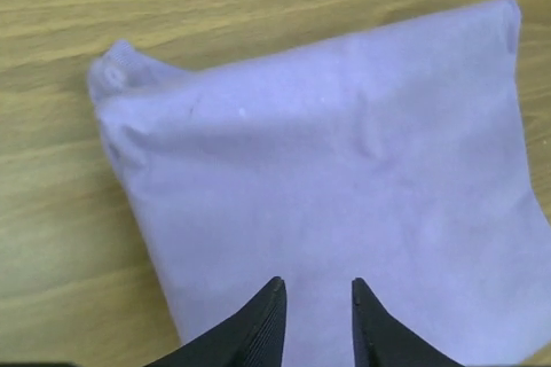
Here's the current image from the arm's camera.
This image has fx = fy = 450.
> Report fingertip-to-lavender cloth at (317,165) range.
About 3.5 inches
